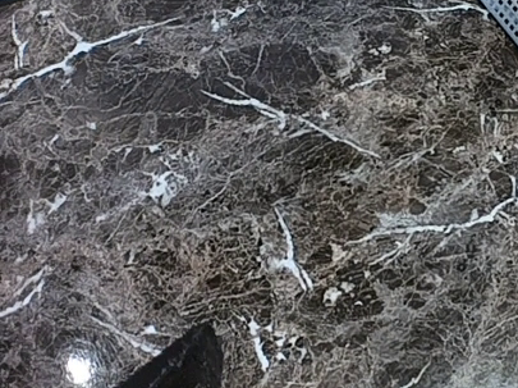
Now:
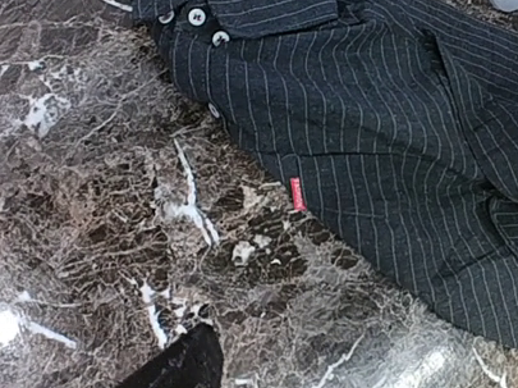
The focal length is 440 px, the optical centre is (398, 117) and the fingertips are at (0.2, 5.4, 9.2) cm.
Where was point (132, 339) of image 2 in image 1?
[240, 364]
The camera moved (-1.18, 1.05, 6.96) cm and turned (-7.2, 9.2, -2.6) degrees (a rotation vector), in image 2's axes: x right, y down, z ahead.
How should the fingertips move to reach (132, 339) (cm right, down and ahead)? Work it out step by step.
In image 1: (240, 364)
Lens distortion: too large to triangulate
Depth by eye: about 19.9 cm
Right of the camera: about -15.4 cm
Down from the camera: about 12.8 cm
Offset = (right, down, depth) - fingertips = (-15.4, 12.8, 19.9) - (0.2, 5.4, 9.2) = (-15.6, 7.4, 10.7) cm
Between the fingers? no
